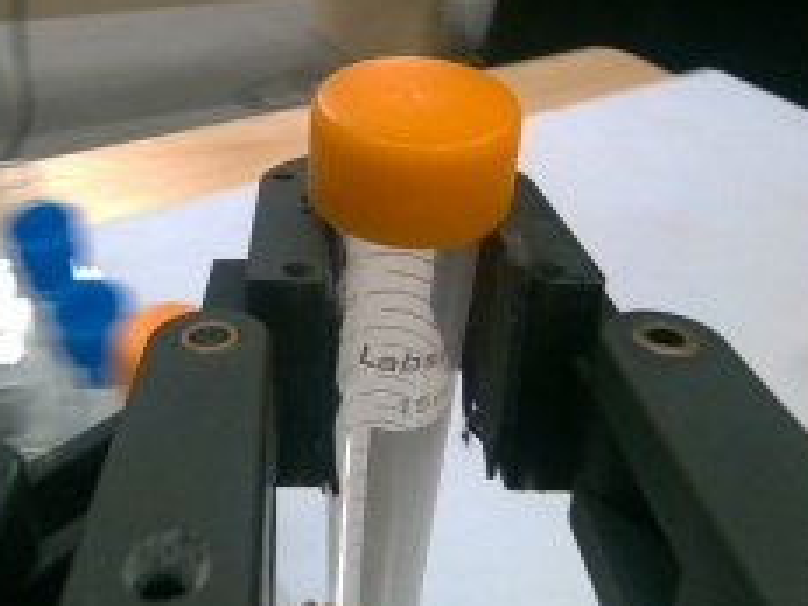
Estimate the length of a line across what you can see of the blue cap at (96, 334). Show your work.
Actual span ≈ 2.1 cm
Endpoints: (80, 280), (108, 374)
Span in the image = √((108 - 80)² + (374 - 280)²) = 98 px
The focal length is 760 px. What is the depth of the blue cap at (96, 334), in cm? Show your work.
Depth = focal length · actual span / span in the image = 760 · 2.1 / 98 = 16.3 cm
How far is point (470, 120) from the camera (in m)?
0.09
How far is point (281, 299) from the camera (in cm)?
8.4
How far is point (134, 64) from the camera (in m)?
2.10
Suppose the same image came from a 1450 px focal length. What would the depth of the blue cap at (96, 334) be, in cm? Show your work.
Depth = focal length · actual span / span in the image = 1450 · 2.1 / 98 = 31.1 cm
